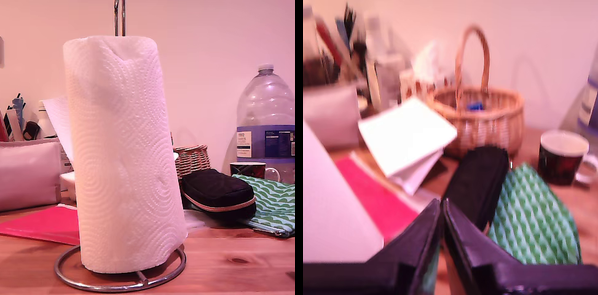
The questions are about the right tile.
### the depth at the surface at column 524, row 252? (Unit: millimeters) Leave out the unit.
385

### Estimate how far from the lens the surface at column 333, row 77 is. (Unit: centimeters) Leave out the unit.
87

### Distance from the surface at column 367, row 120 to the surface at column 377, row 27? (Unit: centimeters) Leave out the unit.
30

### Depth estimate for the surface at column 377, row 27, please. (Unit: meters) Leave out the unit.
0.76

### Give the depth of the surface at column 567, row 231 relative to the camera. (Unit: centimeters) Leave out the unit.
37

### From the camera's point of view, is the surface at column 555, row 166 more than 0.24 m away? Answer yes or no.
Yes.

